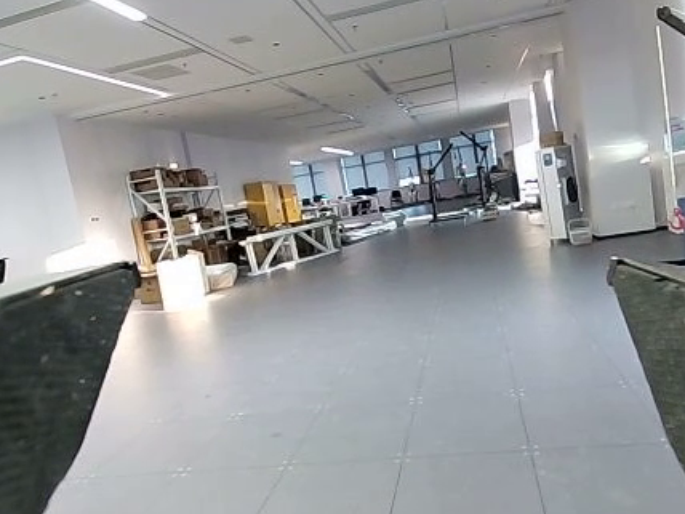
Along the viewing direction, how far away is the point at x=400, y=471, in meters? 1.879 meters.
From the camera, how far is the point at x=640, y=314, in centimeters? 8.3 centimeters.
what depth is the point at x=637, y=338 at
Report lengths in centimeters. 8.5 centimeters.
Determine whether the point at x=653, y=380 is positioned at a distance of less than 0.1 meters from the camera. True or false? True.
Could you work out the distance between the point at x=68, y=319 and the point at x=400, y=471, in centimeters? 199.4 centimeters.
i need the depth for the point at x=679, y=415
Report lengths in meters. 0.074 meters.
